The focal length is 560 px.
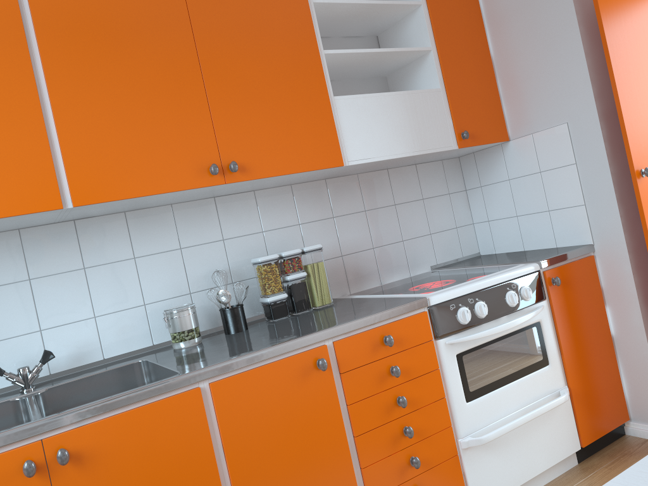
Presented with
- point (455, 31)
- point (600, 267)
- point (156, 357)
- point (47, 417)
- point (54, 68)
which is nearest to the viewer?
point (47, 417)

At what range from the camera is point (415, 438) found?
1911 millimetres

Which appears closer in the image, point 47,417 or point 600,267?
point 47,417

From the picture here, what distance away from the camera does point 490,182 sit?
291 cm

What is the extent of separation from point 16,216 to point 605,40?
7.45ft

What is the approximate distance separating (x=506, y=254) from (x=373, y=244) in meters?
0.68

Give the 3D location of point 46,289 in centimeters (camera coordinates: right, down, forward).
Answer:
(-94, 19, 202)

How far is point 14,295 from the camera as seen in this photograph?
197 cm

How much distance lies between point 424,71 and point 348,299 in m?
1.14

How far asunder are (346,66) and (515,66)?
818mm

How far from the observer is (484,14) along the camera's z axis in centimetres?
275

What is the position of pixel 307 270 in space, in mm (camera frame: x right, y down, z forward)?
(0, 140, 2328)

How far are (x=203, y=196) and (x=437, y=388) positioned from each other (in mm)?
1157

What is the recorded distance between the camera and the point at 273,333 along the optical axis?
6.36 ft

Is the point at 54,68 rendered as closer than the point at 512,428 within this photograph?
Yes

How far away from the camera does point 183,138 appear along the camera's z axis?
1.95 m

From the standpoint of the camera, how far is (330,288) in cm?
235

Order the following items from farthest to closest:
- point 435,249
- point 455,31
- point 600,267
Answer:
1. point 435,249
2. point 455,31
3. point 600,267

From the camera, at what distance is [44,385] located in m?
1.89

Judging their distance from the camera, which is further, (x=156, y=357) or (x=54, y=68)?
(x=156, y=357)

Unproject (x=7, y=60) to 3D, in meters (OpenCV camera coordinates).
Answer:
(-0.92, -0.54, 1.71)

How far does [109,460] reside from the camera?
4.74 ft

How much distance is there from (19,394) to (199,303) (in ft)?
2.37
